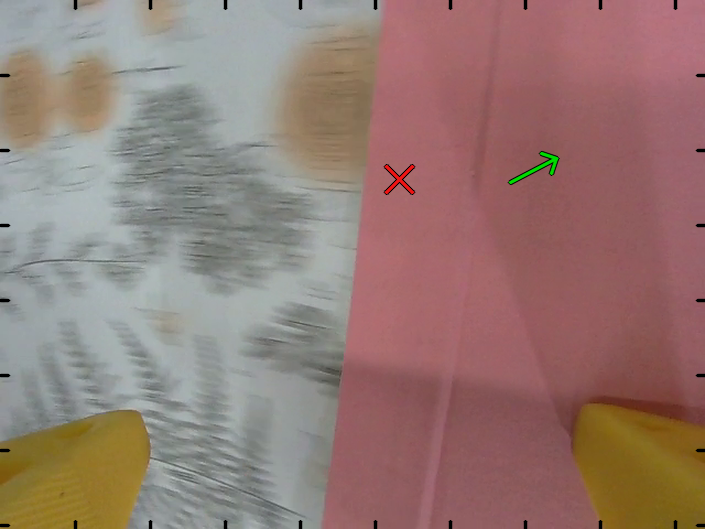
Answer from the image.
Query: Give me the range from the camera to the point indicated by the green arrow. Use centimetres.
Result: 9.1 centimetres.
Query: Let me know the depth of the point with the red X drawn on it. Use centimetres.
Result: 10.7 centimetres.
